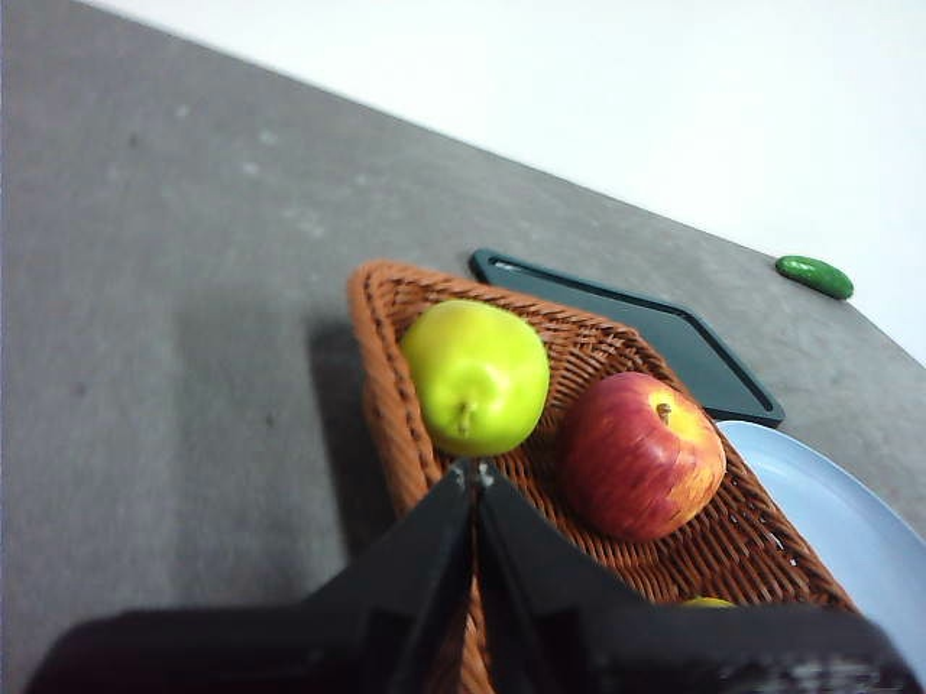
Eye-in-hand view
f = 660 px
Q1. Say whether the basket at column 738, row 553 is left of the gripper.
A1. Nope

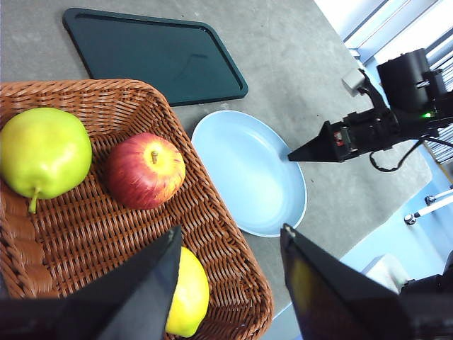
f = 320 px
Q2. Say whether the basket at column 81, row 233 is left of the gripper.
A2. Yep

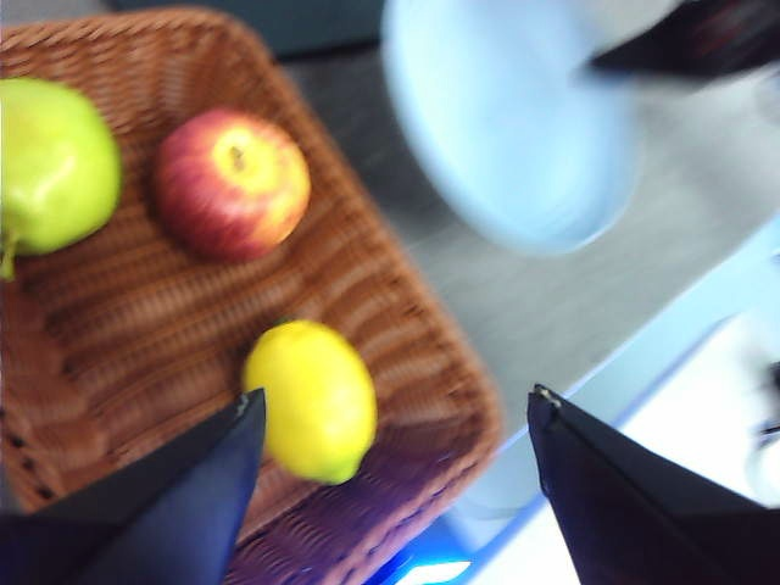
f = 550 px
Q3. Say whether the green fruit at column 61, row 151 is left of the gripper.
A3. Yep

